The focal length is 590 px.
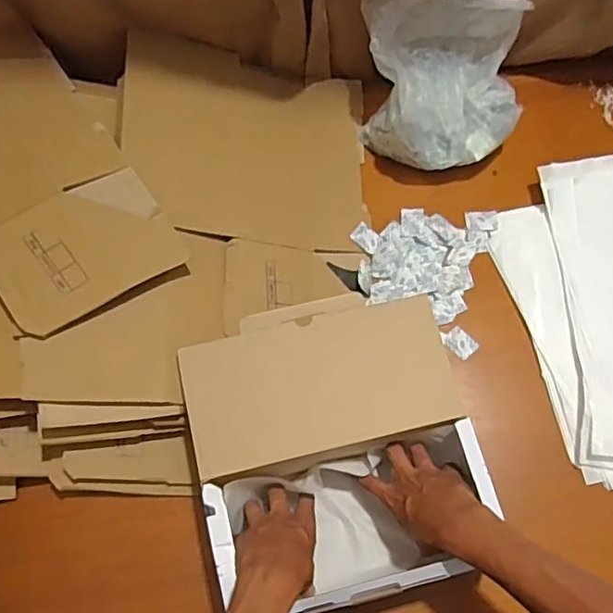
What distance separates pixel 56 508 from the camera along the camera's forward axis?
25.72 inches

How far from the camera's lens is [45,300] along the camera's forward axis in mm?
632

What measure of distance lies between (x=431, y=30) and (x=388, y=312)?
1.168 ft

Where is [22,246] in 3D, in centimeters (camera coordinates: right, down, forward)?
(-29.8, -5.7, 65.4)

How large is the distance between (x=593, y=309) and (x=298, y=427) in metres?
0.402

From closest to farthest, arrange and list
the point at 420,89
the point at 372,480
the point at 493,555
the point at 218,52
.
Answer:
the point at 493,555 < the point at 372,480 < the point at 420,89 < the point at 218,52

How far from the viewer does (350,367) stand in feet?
2.112

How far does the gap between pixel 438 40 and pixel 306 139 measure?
0.206 metres

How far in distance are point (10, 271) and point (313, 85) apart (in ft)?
1.570

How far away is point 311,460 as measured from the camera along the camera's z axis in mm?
618

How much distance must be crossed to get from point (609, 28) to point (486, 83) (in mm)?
183

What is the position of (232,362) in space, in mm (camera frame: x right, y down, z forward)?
(-76, 63, 622)

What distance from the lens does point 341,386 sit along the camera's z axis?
0.639 m

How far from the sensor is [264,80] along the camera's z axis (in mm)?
858

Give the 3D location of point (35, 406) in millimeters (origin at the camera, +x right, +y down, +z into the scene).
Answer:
(-276, 106, 611)

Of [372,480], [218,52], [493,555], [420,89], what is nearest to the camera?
[493,555]

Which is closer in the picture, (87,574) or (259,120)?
(87,574)

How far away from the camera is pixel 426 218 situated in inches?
30.98

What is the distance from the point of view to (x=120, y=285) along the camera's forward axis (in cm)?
65.2

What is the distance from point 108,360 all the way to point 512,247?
512mm

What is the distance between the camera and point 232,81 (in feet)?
2.781

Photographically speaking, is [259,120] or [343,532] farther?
[259,120]

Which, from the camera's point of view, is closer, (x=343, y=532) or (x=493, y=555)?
(x=493, y=555)
